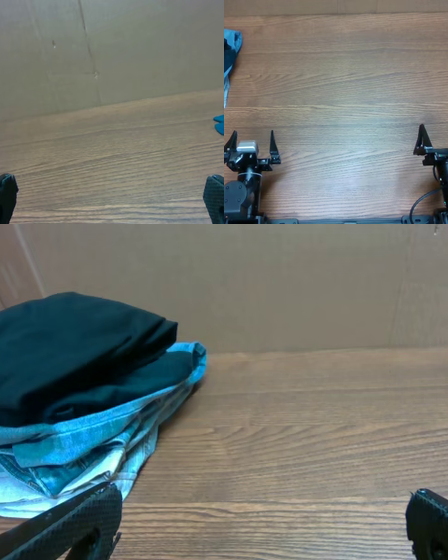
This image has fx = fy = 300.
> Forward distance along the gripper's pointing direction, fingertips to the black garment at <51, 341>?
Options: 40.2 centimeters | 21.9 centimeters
21.9 centimeters
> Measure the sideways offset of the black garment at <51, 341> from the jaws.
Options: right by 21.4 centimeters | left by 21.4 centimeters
left by 21.4 centimeters
